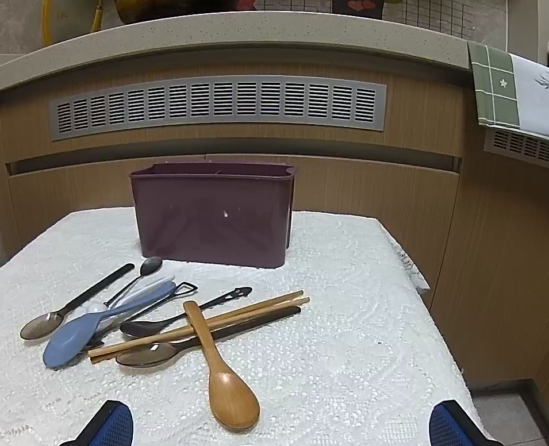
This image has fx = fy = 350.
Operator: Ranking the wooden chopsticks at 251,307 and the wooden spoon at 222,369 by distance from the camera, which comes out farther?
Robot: wooden chopsticks
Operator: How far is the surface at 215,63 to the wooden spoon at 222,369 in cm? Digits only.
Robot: 48.1
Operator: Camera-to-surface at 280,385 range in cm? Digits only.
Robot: 22.9
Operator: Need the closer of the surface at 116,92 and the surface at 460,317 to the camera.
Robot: surface at 116,92
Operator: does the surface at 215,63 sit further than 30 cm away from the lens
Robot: yes
